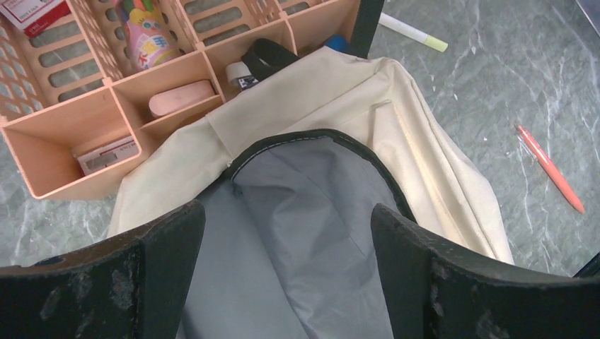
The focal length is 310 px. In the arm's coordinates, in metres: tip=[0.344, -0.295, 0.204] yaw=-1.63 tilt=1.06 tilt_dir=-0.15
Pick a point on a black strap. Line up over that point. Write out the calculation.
Black strap: at (267, 58)
Where the gripper would land: (269, 213)
Offset right in the image ≈ -0.006 m
Offset up in the image ≈ 0.142 m
Image right, in the arm's axes = (cos(yaw), sin(yaw)) = (cos(-1.63), sin(-1.63)) = (-0.059, -0.998)
Image up, in the arm's axes = (-sin(yaw), cos(yaw)) = (0.998, -0.059)
Move = offset right × image right + offset up × image up = -0.006 × (-0.059, -0.998) + 0.142 × (0.998, -0.059) = (0.142, -0.002) m
Target = tip + move = (0.344, -0.295) + (0.142, -0.002) = (0.486, -0.297) m
Length of the move = √(0.142² + (-0.002)²) = 0.142 m
Lined up to begin with (within 0.02 m)? 0.142 ≥ 0.02, so no
